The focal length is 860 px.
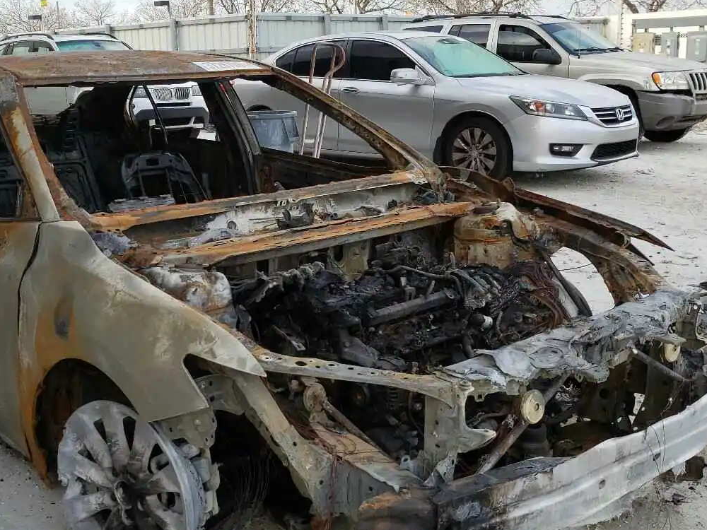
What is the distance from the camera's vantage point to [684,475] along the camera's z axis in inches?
119

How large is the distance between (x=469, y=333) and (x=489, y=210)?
2.20 feet

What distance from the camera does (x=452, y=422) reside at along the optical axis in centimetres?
226

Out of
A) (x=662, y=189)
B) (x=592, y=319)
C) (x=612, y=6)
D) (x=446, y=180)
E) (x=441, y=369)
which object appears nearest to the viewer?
(x=441, y=369)

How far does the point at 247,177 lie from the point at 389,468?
8.29 feet

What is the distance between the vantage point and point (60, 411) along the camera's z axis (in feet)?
9.70

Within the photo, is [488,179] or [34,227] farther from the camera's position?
[488,179]

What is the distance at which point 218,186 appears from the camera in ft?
15.1

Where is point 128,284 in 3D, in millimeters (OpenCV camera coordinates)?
(-677, 59, 2533)

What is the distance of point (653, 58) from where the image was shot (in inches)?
466

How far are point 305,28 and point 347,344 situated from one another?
59.0 feet

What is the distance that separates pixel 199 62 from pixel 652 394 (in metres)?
2.38

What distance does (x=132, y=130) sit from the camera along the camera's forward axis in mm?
4708

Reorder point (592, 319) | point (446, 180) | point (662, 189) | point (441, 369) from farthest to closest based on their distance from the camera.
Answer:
point (662, 189) > point (446, 180) > point (592, 319) > point (441, 369)

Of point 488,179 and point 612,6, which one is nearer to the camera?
point 488,179

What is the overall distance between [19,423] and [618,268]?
2.34m

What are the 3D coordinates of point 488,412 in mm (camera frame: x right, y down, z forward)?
(428, 473, 2813)

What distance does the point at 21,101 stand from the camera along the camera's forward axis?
10.4ft

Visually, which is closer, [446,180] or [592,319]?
[592,319]

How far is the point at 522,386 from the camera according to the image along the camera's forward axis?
2379 mm

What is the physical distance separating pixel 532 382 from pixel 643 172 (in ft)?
26.5

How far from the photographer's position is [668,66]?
1150 centimetres

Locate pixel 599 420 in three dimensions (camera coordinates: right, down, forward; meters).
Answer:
(0.89, 0.57, 3.24)
